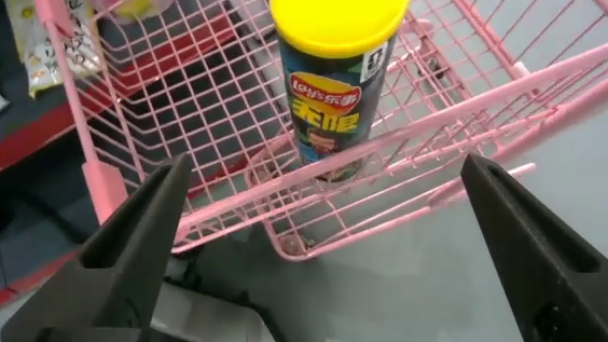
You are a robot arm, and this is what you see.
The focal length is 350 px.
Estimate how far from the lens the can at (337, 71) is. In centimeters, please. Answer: approx. 18.7 centimeters
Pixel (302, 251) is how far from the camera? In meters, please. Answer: approx. 0.847 meters
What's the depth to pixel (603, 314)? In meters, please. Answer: approx. 0.066 meters
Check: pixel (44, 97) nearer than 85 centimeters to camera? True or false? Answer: true
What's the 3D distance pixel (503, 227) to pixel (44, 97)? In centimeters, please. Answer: approx. 66.9 centimeters
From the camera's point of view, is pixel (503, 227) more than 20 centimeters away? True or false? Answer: false
